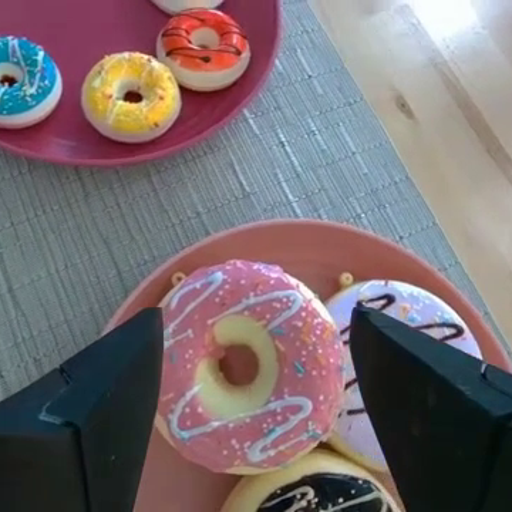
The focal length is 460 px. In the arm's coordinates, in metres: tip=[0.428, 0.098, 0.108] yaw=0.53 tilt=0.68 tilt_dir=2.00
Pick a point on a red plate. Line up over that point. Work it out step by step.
Red plate: pixel (319, 249)
Spot straight below the gripper: (233, 364)
Error right in the image ≈ 0.042 m
Error up in the image ≈ 0.054 m
Image right, in the arm's axes = (cos(yaw), sin(yaw)) = (cos(0.53), sin(0.53)) = (0.863, 0.506)
Image up, in the arm's axes = (-sin(yaw), cos(yaw)) = (-0.506, 0.863)
Move = error right × image right + error up × image up = 0.042 × (0.863, 0.506) + 0.054 × (-0.506, 0.863) = (0.009, 0.068) m
Target = tip + move = (0.428, 0.098) + (0.009, 0.068) = (0.437, 0.166) m
Distance to move = √(0.009² + 0.068²) = 0.069 m
Lined up before the move (within 0.02 m)? 0.069 ≥ 0.02, so no
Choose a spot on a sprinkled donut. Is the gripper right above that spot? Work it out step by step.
Sprinkled donut: pixel (241, 428)
Spot straight below the gripper: (233, 364)
Error right in the image ≈ 0.002 m
Error up in the image ≈ -0.024 m
Image right, in the arm's axes = (cos(yaw), sin(yaw)) = (cos(0.53), sin(0.53)) = (0.863, 0.506)
Image up, in the arm's axes = (-sin(yaw), cos(yaw)) = (-0.506, 0.863)
Move = error right × image right + error up × image up = 0.002 × (0.863, 0.506) + (-0.024) × (-0.506, 0.863) = (0.014, -0.020) m
Target = tip + move = (0.428, 0.098) + (0.014, -0.020) = (0.442, 0.078) m
Distance to move = √(0.014² + (-0.020)²) = 0.024 m
Lined up (within 0.02 m)? 0.024 ≥ 0.02, so no
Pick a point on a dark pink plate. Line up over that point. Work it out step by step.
Dark pink plate: pixel (86, 29)
Spot straight below the gripper: (233, 364)
Error right in the image ≈ -0.079 m
Error up in the image ≈ 0.185 m
Image right, in the arm's axes = (cos(yaw), sin(yaw)) = (cos(0.53), sin(0.53)) = (0.863, 0.506)
Image up, in the arm's axes = (-sin(yaw), cos(yaw)) = (-0.506, 0.863)
Move = error right × image right + error up × image up = -0.079 × (0.863, 0.506) + 0.185 × (-0.506, 0.863) = (-0.162, 0.120) m
Target = tip + move = (0.428, 0.098) + (-0.162, 0.120) = (0.266, 0.218) m
Distance to move = √((-0.162)² + 0.120²) = 0.202 m
Lined up before the move (within 0.02 m)? 0.202 ≥ 0.02, so no
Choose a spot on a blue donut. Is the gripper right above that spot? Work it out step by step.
Blue donut: pixel (6, 77)
Spot straight below the gripper: (233, 364)
Error right in the image ≈ -0.113 m
Error up in the image ≈ 0.140 m
Image right, in the arm's axes = (cos(yaw), sin(yaw)) = (cos(0.53), sin(0.53)) = (0.863, 0.506)
Image up, in the arm's axes = (-sin(yaw), cos(yaw)) = (-0.506, 0.863)
Move = error right × image right + error up × image up = -0.113 × (0.863, 0.506) + 0.140 × (-0.506, 0.863) = (-0.168, 0.064) m
Target = tip + move = (0.428, 0.098) + (-0.168, 0.064) = (0.260, 0.162) m
Distance to move = √((-0.168)² + 0.064²) = 0.180 m
Lined up (within 0.02 m)? 0.180 ≥ 0.02, so no
